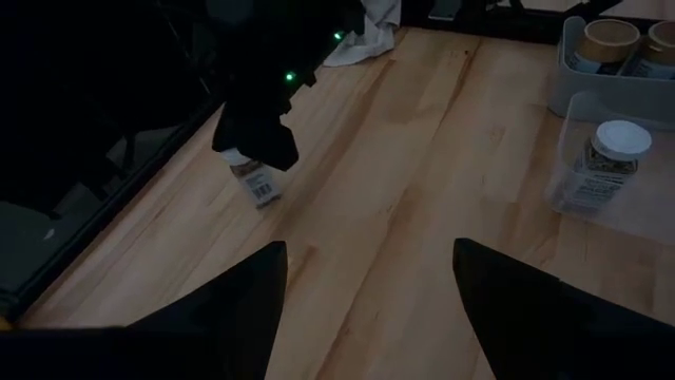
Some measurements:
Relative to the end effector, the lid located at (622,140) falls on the right.
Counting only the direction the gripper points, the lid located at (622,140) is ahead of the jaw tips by 235 millimetres.
